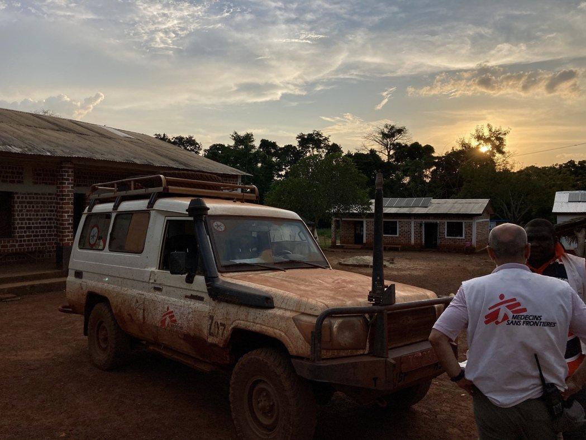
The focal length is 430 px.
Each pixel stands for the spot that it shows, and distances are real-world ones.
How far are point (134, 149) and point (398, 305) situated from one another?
12933mm

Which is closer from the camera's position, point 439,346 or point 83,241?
point 439,346

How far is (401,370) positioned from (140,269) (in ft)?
9.65

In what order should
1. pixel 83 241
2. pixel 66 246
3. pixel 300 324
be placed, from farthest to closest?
pixel 66 246
pixel 83 241
pixel 300 324

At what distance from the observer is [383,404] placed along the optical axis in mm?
3355

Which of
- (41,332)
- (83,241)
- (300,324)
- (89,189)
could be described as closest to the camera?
(300,324)

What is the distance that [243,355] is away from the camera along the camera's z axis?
3.82m

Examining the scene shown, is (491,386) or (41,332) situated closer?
(491,386)

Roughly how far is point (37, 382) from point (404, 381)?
4.27m

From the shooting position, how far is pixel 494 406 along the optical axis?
2.11 metres

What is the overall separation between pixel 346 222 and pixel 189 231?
28.0 m

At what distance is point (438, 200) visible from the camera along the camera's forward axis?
31.0 metres

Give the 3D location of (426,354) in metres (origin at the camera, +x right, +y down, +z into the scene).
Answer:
(1.01, 1.01, 3.27)

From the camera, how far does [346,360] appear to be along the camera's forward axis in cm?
303

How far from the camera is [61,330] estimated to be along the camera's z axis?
7.38 m

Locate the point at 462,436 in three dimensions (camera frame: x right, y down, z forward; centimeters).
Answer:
(149, 190, 380)

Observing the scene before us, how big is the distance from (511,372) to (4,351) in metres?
6.66

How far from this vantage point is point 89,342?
5598 mm

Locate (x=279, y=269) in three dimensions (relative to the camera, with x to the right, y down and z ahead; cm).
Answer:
(-13, 47, 413)

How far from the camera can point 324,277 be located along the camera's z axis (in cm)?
400

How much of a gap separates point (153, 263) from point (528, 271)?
3.55 m

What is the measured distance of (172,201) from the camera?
452 cm
